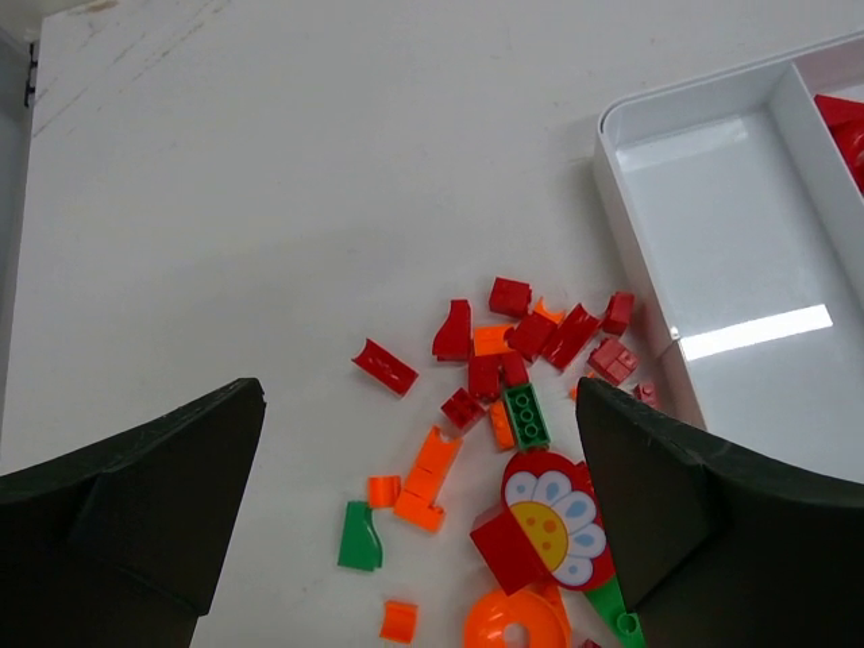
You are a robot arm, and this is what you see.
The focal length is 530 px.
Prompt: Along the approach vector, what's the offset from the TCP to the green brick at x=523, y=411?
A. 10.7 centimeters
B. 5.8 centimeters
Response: B

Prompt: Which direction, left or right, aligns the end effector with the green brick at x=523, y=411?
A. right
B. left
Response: A

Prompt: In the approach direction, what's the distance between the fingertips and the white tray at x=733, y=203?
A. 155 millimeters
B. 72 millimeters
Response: A

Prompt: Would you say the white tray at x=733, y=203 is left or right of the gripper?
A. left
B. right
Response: B

